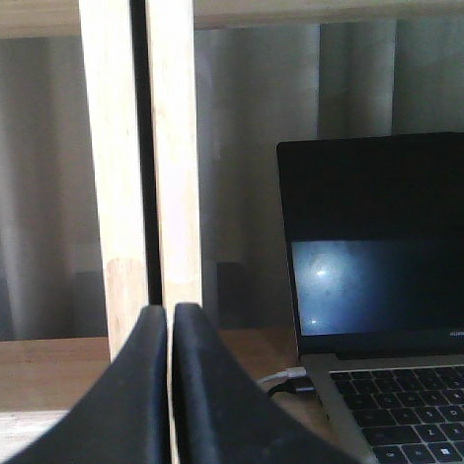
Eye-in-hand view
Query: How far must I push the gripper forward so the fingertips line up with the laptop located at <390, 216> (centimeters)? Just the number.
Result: 33.9
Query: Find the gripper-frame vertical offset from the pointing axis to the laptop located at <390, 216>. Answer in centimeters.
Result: 10.6 down
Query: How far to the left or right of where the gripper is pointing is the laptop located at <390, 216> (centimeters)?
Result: 22.2 to the right
